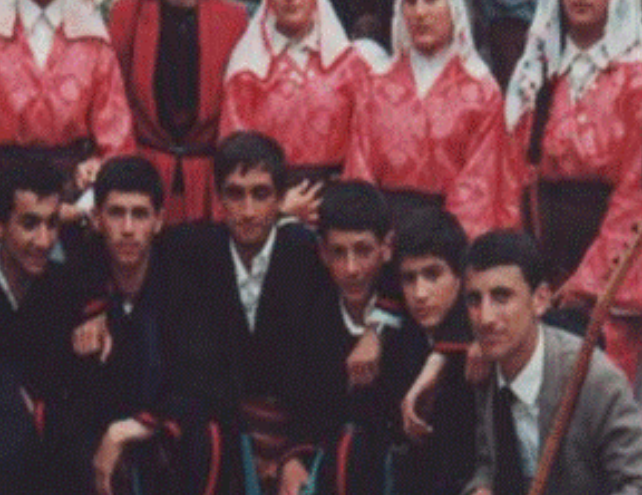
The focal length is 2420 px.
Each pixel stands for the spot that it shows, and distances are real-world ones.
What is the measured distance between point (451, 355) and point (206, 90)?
4.70ft

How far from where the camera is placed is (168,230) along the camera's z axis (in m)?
6.21

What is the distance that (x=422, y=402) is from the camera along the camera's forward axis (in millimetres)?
5704

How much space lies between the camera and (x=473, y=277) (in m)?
5.24

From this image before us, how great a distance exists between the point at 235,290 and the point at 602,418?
1234 millimetres

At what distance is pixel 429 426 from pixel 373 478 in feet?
0.84

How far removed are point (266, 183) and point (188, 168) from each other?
2.83 ft

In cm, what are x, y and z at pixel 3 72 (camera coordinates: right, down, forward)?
(-87, -48, 657)

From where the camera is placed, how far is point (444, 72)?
6.45 metres

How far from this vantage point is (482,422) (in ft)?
17.8

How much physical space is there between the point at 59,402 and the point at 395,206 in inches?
40.8

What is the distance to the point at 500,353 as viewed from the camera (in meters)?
5.26

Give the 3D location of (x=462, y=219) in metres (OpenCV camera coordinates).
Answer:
(0.37, -0.07, 6.30)

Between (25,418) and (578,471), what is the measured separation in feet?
4.84

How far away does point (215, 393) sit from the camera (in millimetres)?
5950

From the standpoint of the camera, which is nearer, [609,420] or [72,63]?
[609,420]

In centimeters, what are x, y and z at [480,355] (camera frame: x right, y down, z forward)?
(35, 24, 541)

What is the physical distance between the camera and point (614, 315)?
6.22 meters

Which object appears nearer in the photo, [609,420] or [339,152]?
[609,420]

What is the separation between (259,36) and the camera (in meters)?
6.69
